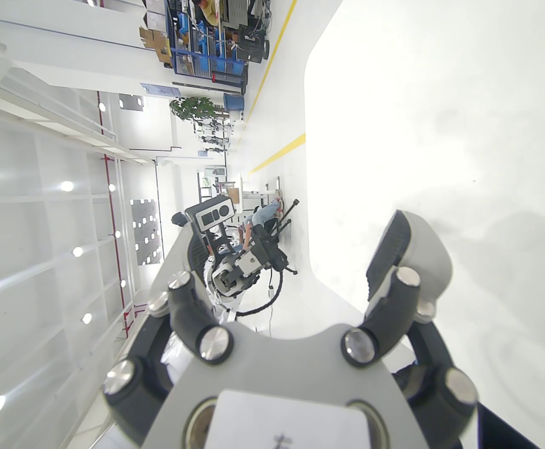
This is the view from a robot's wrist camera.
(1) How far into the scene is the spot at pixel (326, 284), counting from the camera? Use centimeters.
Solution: 46.5 cm
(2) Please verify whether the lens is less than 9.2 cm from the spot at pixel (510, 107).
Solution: nope
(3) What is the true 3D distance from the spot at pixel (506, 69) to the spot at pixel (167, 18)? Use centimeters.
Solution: 568.4 cm
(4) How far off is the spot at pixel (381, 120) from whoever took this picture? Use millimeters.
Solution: 288 mm
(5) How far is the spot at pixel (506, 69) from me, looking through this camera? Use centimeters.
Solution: 16.2 cm
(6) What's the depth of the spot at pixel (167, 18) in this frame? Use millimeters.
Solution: 3709 mm
